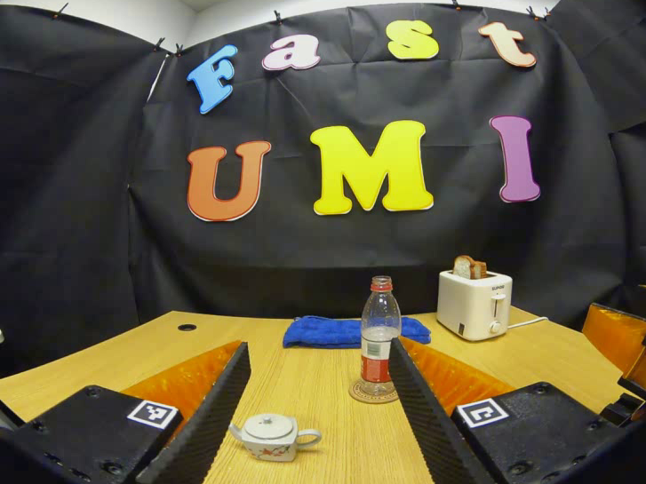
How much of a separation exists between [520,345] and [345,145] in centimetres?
76.7

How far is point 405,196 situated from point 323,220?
24.4 centimetres

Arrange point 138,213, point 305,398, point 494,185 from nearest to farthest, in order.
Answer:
point 305,398 → point 494,185 → point 138,213

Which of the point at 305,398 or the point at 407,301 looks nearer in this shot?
the point at 305,398

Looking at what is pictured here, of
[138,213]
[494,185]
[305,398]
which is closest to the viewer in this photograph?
[305,398]

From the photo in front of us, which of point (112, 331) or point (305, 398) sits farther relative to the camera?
point (112, 331)

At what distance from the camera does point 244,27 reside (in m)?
0.934

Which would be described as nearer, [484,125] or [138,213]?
[484,125]

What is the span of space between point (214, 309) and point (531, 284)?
101.5 cm

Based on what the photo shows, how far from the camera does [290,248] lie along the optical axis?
0.808 m

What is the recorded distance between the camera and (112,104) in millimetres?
765

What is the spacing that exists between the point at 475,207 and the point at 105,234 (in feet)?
3.930

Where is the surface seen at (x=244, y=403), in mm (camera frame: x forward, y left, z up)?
(366, 121, -289)

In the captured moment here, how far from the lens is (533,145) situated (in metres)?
0.640

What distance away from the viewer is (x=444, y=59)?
0.725 metres

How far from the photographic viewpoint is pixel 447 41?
713mm

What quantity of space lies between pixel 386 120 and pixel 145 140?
36.32 inches

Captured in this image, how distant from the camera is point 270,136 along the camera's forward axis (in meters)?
0.869

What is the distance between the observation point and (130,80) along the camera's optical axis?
2.678ft

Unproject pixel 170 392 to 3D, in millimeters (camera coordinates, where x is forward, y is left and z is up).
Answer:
(84, 59, -67)

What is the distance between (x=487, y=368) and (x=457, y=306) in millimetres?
204

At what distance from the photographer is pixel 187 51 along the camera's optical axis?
3.118 feet

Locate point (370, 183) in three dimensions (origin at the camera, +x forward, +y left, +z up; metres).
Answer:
(0.781, -0.134, 0.188)
